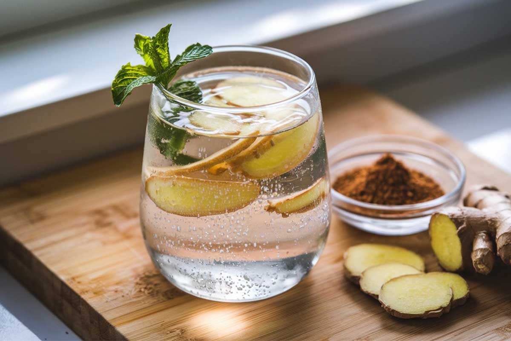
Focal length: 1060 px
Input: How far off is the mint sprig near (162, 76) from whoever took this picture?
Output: 489 mm
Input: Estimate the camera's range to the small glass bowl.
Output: 621 mm
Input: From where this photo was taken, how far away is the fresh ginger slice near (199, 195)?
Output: 471 mm
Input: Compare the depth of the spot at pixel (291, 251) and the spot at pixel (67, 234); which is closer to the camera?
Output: the spot at pixel (291, 251)
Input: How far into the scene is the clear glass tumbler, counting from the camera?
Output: 468 mm
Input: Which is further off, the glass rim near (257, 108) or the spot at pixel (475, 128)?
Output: the spot at pixel (475, 128)
